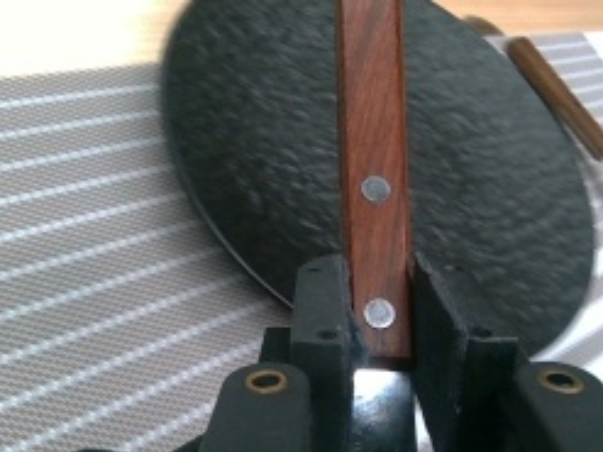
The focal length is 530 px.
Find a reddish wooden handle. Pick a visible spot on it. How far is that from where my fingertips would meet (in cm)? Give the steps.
Where the fingertips would meet: at (371, 302), depth ≈ 11.2 cm
Reddish wooden handle: at (369, 45), depth ≈ 11.2 cm
Forward = object depth − fingertip depth = 11.2 − 11.2 = 0.0 cm
Right of the fingertips ≈ 0.0 cm
Down from the fingertips ≈ -5.5 cm
Distance = √(forward² + right² + down²) = √(0.0² + 0.0² + (-5.5)²) = 5.5 cm
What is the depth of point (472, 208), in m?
0.25
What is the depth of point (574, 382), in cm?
7.1
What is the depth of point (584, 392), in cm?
6.8
